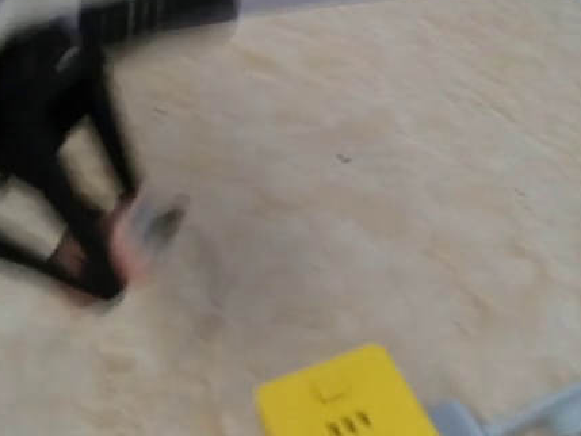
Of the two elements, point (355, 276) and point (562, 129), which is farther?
point (562, 129)

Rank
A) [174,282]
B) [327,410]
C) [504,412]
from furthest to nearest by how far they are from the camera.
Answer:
1. [174,282]
2. [504,412]
3. [327,410]

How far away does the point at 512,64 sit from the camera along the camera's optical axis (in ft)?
2.057

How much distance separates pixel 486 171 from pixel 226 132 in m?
0.205

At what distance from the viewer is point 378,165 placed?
20.35 inches

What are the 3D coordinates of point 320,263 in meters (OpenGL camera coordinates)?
(0.019, -0.029, -0.445)

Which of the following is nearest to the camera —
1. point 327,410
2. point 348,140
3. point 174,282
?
point 327,410

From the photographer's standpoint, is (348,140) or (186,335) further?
(348,140)

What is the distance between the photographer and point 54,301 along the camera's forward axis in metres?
0.422

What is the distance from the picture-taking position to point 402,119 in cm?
55.9

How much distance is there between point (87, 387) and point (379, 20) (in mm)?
473

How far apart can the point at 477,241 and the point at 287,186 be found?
141 mm

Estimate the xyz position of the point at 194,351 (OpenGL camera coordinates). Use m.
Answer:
(-0.056, -0.077, -0.395)

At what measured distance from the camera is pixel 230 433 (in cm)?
35.6

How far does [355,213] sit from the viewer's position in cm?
47.8

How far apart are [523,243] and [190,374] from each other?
0.238 meters

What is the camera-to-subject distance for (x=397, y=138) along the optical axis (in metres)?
0.540

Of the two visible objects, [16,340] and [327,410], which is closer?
[327,410]

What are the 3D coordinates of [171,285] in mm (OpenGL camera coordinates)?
(-75, -42, -433)

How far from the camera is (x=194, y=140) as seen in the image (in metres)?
0.541

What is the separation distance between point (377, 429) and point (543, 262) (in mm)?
233

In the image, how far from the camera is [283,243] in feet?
1.504

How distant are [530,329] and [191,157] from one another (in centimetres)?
27.7
